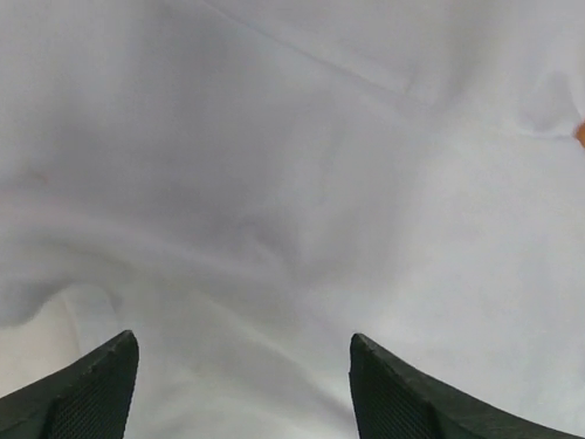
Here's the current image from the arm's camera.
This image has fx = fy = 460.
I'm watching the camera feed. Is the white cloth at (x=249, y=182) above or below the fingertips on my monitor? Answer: Above
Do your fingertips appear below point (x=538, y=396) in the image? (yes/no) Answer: No
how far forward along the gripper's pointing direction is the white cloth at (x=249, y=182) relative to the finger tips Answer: 49 millimeters
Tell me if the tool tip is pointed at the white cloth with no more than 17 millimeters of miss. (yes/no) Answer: No
